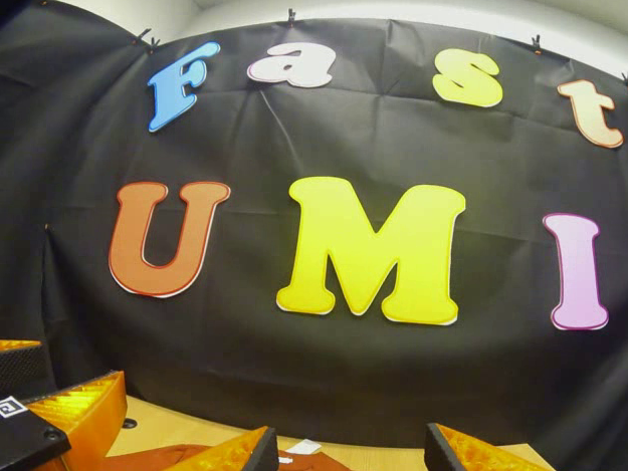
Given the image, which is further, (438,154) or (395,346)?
(438,154)

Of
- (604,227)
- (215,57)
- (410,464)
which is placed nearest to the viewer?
(410,464)

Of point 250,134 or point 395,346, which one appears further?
point 250,134

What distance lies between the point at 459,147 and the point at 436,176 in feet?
0.414

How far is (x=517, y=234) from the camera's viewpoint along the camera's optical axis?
24.06 inches

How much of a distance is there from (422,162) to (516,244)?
0.979 feet

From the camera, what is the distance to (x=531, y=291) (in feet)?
1.850

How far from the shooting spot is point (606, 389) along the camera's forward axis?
0.475 meters

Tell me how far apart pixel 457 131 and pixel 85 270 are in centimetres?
102.6

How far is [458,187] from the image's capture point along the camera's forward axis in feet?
2.186

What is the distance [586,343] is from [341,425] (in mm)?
624

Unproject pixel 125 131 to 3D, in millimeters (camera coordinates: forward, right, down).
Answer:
(768, -542, -361)

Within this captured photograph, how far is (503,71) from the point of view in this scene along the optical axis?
793 mm

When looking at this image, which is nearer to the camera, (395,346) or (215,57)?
(395,346)

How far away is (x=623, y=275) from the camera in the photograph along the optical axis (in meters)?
0.530

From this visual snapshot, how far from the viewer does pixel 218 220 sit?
68.8cm

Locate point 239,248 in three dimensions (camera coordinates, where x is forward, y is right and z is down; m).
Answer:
(0.662, -0.155, 0.027)

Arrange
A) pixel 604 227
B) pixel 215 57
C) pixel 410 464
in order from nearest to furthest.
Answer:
pixel 410 464, pixel 604 227, pixel 215 57

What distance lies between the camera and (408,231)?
0.629 m

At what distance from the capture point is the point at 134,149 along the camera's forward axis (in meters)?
0.747

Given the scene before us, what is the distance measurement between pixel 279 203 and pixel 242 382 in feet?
1.433

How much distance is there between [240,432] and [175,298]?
0.379 meters

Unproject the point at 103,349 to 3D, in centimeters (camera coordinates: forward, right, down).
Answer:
(69.2, -58.6, 31.3)
